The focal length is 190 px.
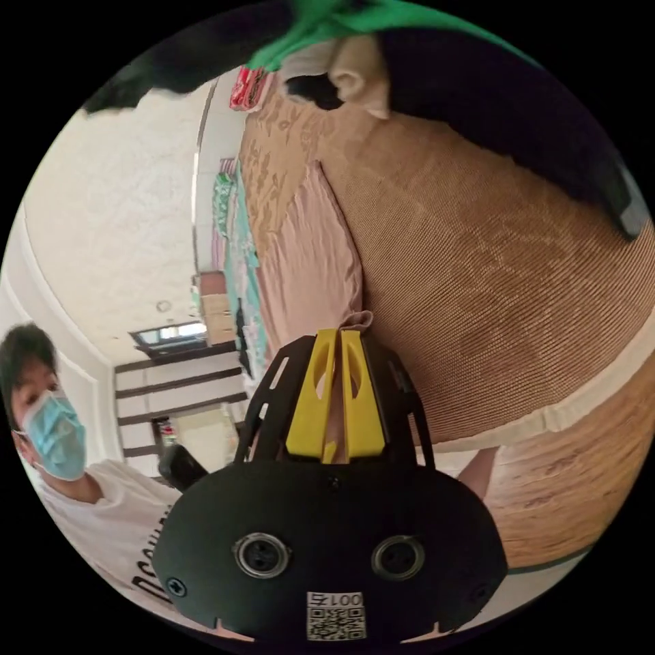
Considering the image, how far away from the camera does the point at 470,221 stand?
0.508 feet

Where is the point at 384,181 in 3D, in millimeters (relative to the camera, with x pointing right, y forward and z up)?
(83, 232, 235)

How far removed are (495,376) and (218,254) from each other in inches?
106.24

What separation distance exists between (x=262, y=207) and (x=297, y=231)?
17.37 inches

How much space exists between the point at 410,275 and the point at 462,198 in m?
0.122

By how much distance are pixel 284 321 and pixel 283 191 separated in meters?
0.442

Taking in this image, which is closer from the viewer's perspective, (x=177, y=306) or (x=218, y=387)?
(x=177, y=306)

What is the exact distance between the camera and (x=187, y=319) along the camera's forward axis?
278.6 cm

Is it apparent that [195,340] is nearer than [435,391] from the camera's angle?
No

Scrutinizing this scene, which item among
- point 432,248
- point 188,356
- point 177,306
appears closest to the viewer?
point 432,248

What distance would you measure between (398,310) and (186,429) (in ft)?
15.836

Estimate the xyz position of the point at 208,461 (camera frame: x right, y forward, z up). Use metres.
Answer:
(-2.630, 3.113, -2.712)

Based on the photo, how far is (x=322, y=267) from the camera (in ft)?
1.333

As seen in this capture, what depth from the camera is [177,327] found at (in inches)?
111.06

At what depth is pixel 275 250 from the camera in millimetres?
624

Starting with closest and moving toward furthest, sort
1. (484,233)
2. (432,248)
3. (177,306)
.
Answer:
(484,233) < (432,248) < (177,306)

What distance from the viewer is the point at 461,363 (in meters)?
0.194

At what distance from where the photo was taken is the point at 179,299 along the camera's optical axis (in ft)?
7.770

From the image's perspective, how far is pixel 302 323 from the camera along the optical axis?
0.518m

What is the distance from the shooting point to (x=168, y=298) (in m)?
2.231

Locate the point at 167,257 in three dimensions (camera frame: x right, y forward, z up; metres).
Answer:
(-1.992, 1.730, 0.950)

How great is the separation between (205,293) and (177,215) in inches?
38.93

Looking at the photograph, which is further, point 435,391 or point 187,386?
point 187,386
